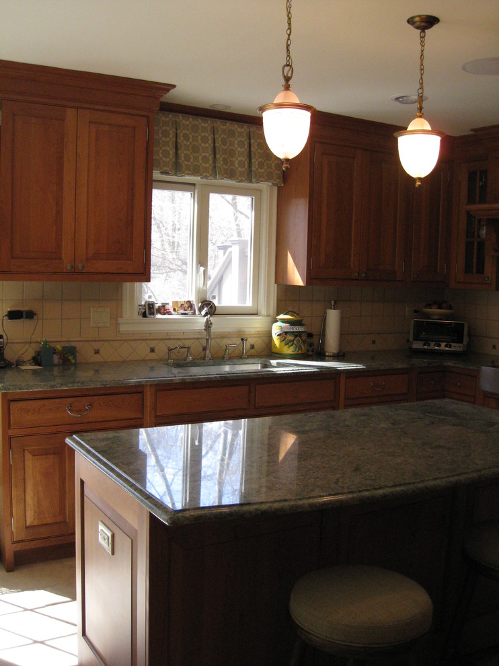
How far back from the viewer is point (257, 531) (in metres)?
1.86

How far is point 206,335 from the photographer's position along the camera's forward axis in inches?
169

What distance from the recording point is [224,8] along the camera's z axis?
2.54 m

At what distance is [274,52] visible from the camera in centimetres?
304

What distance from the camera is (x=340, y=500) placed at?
5.45 feet

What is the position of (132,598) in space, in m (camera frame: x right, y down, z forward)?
(-0.32, 0.72, 1.77)

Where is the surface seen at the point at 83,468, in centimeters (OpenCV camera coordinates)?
(-53, 44, 211)

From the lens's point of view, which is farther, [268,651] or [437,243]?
[437,243]

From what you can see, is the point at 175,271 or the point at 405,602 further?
the point at 175,271

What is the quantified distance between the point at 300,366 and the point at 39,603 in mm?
1969

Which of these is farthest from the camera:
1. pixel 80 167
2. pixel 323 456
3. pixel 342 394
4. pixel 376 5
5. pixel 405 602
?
pixel 342 394

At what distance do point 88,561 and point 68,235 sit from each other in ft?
6.29

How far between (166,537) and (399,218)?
349cm

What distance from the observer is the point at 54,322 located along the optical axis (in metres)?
3.82

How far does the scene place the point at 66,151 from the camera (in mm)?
3453

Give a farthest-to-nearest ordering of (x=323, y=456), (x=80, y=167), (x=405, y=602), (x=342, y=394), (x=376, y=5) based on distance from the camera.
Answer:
(x=342, y=394)
(x=80, y=167)
(x=376, y=5)
(x=323, y=456)
(x=405, y=602)

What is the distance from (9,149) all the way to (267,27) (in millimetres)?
1463

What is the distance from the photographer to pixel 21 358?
3738 mm

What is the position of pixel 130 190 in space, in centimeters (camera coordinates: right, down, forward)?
(-66, -79, 364)

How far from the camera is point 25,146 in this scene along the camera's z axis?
11.0 ft

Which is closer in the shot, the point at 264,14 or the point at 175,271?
the point at 264,14

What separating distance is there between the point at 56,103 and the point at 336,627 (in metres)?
2.90

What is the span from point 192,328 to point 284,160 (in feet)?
7.32
